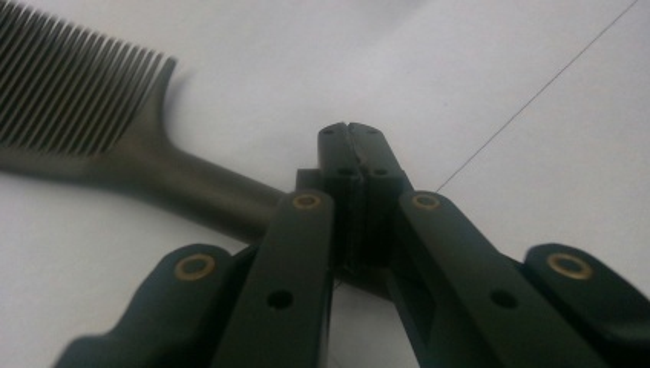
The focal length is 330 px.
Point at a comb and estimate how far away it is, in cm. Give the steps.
Position in the image: (85, 82)
Edge pixels: (114, 189), (154, 52)
Span in pixels = √((154 − 114)² + (189 − 52)²) = 143 px
True span ≈ 4.8 cm
Depth = focal length × true span ÷ span in pixels = 330 × 4.8 ÷ 143 = 11.1 cm
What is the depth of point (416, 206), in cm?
7.7
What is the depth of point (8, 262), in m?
0.101
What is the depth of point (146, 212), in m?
0.107
